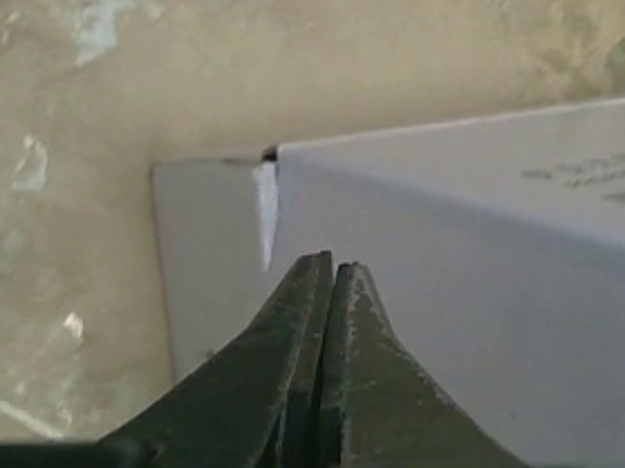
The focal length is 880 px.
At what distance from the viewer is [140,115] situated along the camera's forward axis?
254mm

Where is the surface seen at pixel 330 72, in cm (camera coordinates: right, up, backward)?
(0.6, 5.5, -29.2)

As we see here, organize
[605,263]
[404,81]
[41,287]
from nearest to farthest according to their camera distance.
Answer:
[605,263], [41,287], [404,81]

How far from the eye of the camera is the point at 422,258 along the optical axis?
0.17 m

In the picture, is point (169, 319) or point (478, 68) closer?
point (169, 319)

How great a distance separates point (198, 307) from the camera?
243 mm

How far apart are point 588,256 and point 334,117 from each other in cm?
16.0

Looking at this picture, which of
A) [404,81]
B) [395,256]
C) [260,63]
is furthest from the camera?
[404,81]

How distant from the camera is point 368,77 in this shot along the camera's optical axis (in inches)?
11.86

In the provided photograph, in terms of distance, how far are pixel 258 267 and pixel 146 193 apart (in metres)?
0.06

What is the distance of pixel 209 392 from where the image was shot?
3.62 inches

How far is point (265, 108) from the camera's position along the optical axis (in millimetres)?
279

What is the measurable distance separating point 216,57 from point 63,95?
49 mm

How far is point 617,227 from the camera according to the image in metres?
0.15

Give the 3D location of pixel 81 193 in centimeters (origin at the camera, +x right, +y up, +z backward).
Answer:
(-6.3, 1.2, -24.6)

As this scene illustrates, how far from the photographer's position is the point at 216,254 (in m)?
0.23

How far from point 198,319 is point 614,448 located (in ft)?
0.42

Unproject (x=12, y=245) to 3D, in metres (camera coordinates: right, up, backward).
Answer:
(-0.078, -0.002, -0.236)

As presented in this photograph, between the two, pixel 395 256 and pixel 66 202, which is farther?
pixel 66 202

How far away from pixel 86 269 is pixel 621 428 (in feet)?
0.51

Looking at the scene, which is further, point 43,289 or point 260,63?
point 260,63

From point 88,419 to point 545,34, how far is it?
23.3 centimetres

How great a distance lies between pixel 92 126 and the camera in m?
0.25
